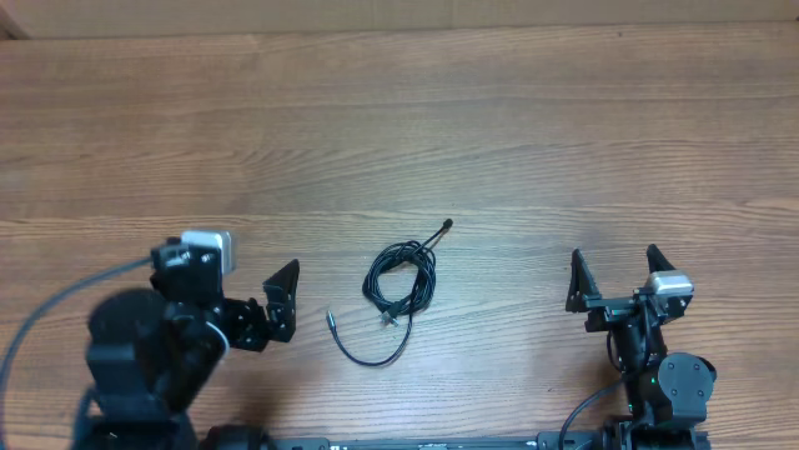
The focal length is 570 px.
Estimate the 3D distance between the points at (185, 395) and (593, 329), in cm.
48.9
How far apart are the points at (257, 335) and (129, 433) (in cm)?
14.3
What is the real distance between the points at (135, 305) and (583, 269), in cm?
51.3
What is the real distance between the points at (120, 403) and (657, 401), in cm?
52.4
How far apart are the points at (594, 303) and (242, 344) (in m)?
0.407
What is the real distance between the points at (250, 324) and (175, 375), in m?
0.084
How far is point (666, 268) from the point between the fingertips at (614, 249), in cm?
6.5
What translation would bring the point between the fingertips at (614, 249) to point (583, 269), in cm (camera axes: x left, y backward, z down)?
5.1, 3.3, 2.4
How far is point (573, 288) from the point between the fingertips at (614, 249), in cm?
7.6
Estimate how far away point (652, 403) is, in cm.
62.4
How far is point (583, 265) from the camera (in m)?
0.718
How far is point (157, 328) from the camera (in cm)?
43.4
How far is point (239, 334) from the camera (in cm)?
55.8
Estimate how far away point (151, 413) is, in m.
0.448
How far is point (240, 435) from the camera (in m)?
0.693
